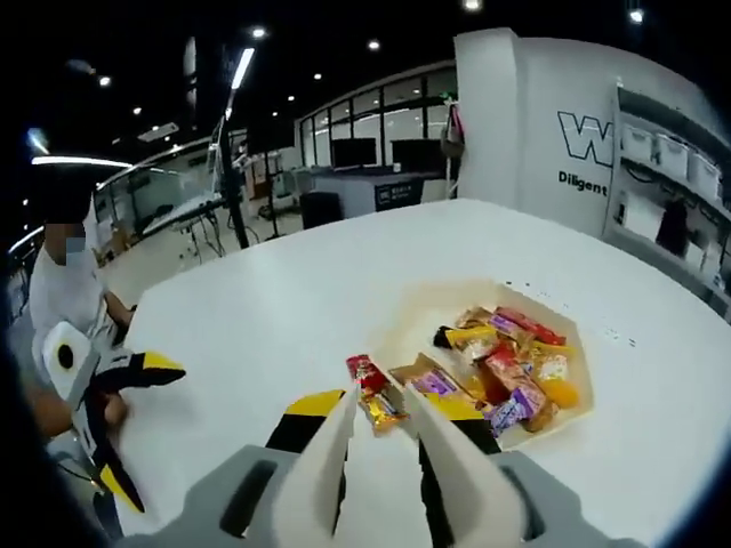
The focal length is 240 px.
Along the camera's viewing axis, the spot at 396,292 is 0.335 m out.
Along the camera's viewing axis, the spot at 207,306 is 0.315 m out.
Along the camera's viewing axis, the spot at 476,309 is 0.260 m out.
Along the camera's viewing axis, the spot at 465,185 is 2.300 m out.
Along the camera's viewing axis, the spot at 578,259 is 0.429 m out.
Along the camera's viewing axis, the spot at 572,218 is 1.728 m out.
